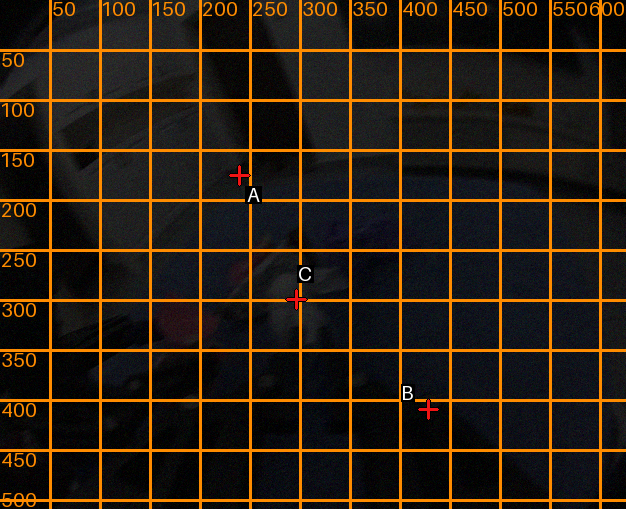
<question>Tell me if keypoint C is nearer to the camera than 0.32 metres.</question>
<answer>Yes.</answer>
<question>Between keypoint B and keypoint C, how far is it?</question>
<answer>0.10 metres.</answer>
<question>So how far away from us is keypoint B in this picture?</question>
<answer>0.06 metres.</answer>
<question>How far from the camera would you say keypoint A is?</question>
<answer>2.29 metres.</answer>
